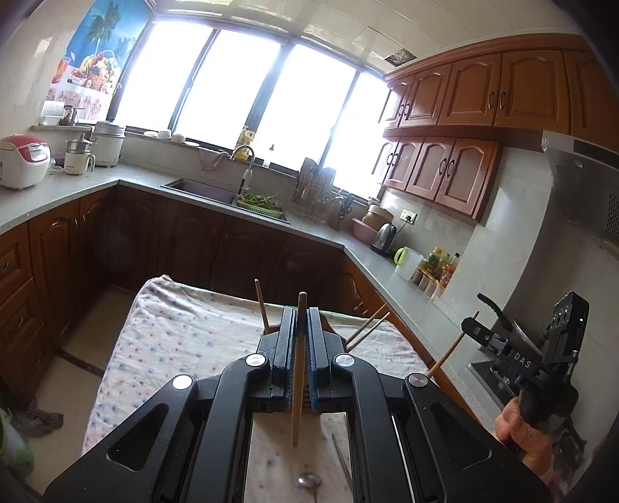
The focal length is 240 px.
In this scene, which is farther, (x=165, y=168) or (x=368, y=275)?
(x=165, y=168)

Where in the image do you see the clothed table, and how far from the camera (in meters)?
(186, 333), 0.436 meters

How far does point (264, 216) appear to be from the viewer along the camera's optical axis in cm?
135.4

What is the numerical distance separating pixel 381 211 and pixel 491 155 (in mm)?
991

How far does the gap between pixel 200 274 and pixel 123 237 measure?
1.812ft

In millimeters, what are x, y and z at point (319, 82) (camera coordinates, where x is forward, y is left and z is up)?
(1680, -187, 1482)

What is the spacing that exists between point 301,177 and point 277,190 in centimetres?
21.8

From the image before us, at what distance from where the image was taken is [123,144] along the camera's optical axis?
139.4cm

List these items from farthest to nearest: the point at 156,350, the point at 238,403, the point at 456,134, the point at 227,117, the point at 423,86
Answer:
1. the point at 227,117
2. the point at 423,86
3. the point at 456,134
4. the point at 156,350
5. the point at 238,403

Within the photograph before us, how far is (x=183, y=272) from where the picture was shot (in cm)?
133.7

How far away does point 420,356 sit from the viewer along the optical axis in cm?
68.2

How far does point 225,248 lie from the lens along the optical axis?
1327 mm

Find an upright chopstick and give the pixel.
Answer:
[298, 383]

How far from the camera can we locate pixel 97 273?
1066mm

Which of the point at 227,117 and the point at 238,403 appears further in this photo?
the point at 227,117

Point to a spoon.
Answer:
(310, 482)

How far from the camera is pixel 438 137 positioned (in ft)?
3.78

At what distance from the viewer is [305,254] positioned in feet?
4.68

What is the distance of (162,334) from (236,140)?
5.741 feet

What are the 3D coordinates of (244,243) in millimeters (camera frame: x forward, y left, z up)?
(1336, 304, 58)
